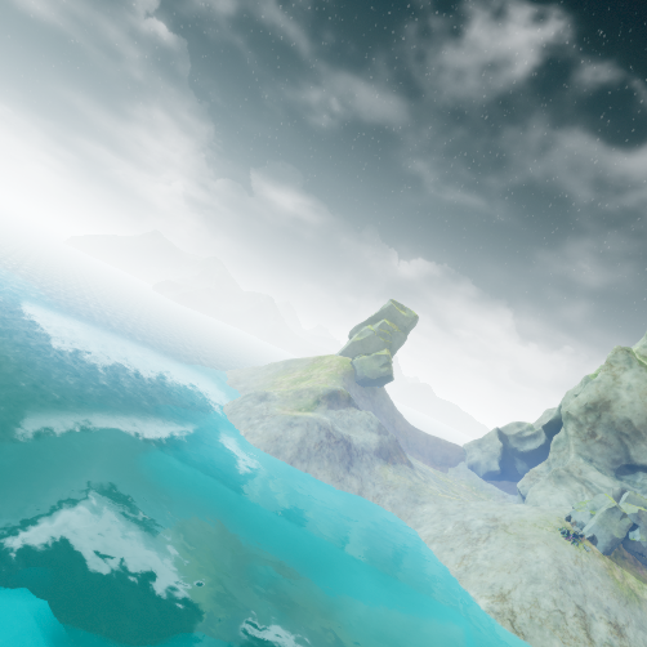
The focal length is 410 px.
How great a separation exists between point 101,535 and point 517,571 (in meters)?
31.5

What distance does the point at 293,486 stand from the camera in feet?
125

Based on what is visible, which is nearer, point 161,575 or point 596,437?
point 161,575

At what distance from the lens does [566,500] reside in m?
38.8

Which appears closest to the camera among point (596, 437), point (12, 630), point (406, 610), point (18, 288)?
point (12, 630)

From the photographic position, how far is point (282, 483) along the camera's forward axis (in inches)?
1496

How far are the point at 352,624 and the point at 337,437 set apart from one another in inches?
803

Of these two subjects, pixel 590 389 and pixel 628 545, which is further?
pixel 590 389

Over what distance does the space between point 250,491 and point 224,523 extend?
11.6ft

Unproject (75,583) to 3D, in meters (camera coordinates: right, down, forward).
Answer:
(-13.13, 13.87, 21.29)

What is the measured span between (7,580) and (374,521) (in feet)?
94.2

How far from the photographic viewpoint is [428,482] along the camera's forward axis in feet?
162

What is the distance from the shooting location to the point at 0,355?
57002 mm

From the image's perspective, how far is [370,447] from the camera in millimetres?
47279

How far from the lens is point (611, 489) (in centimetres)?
3856

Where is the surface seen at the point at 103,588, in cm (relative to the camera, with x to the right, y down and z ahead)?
(-1278, 1555, 2334)

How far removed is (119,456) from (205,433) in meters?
8.92

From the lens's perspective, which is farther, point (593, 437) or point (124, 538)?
point (593, 437)

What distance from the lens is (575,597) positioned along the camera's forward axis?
28166mm

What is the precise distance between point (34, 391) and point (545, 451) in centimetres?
7132

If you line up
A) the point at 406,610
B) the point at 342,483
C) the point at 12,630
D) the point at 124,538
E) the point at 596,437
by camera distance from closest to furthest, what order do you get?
the point at 12,630 → the point at 406,610 → the point at 124,538 → the point at 342,483 → the point at 596,437

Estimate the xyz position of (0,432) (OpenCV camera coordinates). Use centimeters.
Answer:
(-2641, 913, 3393)

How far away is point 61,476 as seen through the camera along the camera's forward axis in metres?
35.0
